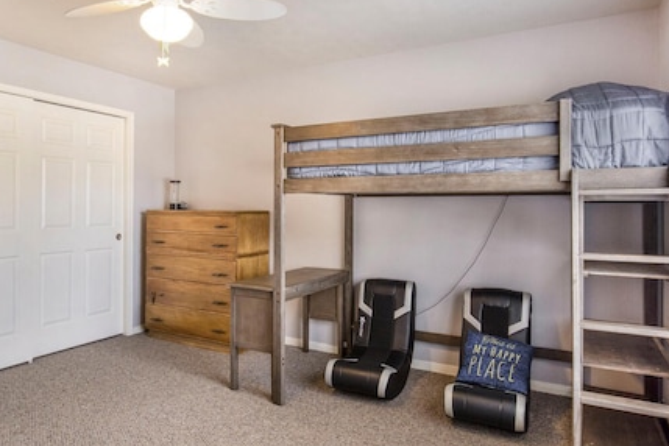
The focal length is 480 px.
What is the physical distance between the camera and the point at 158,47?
11.6 ft

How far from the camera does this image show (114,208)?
4295mm

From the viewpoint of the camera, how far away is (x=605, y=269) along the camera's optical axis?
7.48 ft

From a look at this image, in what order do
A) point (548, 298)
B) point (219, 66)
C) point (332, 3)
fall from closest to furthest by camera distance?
point (332, 3), point (548, 298), point (219, 66)

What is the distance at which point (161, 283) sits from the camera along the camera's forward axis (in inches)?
170

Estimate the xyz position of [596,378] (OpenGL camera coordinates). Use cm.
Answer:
(170, -101, -328)

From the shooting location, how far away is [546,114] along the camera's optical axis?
226 cm

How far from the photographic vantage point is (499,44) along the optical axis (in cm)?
343

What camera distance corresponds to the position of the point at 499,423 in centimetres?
266

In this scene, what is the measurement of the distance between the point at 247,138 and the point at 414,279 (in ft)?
6.59

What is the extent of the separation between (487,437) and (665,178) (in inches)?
61.7

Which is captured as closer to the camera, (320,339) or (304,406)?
(304,406)

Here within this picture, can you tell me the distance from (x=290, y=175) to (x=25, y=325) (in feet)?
8.14

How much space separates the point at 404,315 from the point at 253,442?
1.48 m

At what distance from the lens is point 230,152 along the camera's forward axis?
450 cm

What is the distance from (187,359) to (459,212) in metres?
2.41

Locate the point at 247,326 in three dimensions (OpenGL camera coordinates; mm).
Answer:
(-609, -713, -3260)

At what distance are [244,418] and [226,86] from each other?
10.0ft

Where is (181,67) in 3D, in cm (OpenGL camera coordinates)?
(-134, 135, -404)

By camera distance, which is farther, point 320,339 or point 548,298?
point 320,339

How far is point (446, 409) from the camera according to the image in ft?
9.12

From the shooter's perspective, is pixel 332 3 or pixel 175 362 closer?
pixel 332 3

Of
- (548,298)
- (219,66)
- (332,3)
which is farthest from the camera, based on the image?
(219,66)
